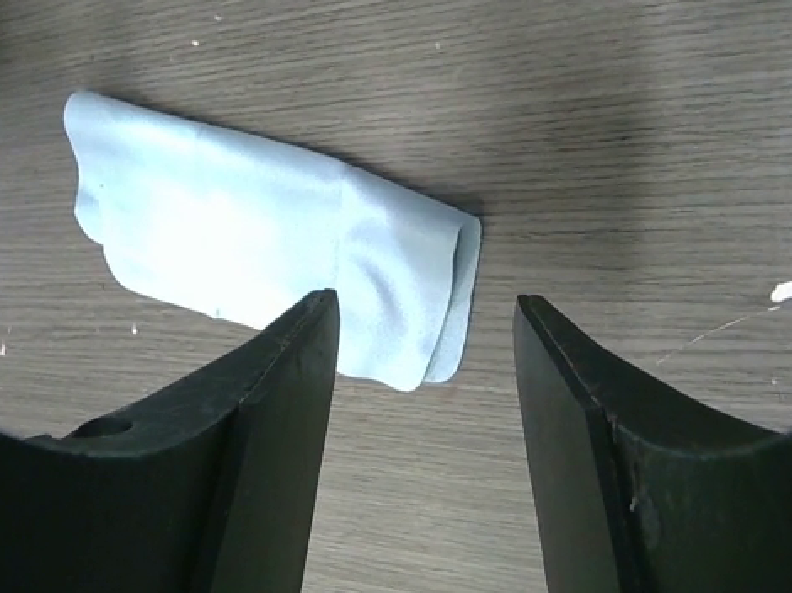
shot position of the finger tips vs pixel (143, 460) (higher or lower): Higher.
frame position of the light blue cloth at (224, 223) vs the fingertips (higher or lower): Higher.
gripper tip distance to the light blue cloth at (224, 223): 9.4 centimeters.
